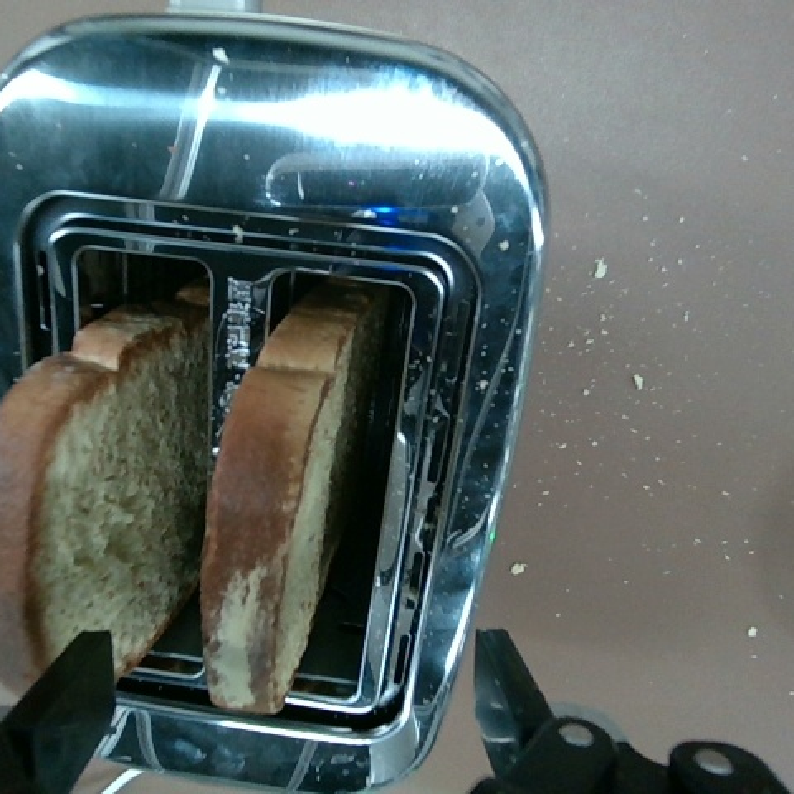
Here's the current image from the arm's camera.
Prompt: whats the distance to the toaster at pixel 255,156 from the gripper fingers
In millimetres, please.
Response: around 121 millimetres

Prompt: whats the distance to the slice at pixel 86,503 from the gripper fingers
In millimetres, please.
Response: around 64 millimetres

